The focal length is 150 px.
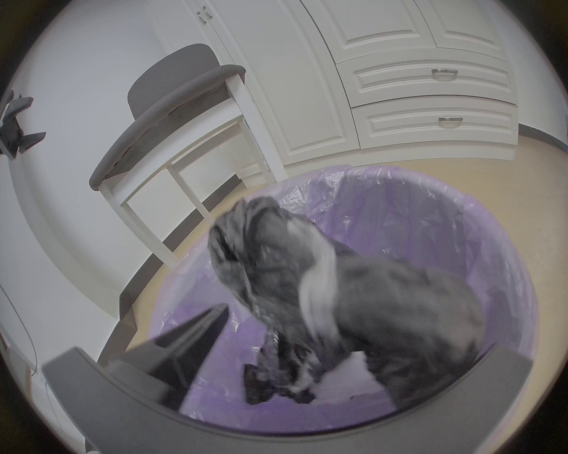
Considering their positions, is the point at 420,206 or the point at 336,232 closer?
the point at 420,206

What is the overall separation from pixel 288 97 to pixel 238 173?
1.988 feet

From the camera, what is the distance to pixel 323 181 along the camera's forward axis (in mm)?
140

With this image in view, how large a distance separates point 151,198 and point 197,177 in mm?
351

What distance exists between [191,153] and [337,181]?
60.2 centimetres

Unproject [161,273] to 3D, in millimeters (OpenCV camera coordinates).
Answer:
(-685, 257, 694)

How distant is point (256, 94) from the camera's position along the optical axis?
0.573m

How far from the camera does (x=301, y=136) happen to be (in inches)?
26.10

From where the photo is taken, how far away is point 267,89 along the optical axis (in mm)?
542

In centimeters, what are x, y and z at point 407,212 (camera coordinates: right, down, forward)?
(9.1, -1.1, 9.4)

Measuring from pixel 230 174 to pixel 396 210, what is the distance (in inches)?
50.79

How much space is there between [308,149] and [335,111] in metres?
0.225

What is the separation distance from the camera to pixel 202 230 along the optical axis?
2.907 feet

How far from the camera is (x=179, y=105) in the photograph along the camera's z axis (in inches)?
6.65

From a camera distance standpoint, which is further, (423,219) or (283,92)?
(283,92)

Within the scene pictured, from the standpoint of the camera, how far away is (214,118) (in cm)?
21.2

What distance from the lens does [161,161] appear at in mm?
215

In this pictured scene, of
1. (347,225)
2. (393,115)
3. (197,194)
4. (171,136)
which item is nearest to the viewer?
(347,225)

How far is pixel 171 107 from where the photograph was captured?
165 millimetres

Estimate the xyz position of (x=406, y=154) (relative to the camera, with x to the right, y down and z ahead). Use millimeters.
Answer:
(527, -313, 514)

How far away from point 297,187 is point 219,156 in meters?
1.203

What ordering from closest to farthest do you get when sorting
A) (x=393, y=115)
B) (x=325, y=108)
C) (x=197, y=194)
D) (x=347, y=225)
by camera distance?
(x=347, y=225), (x=393, y=115), (x=325, y=108), (x=197, y=194)

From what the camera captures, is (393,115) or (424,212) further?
(393,115)
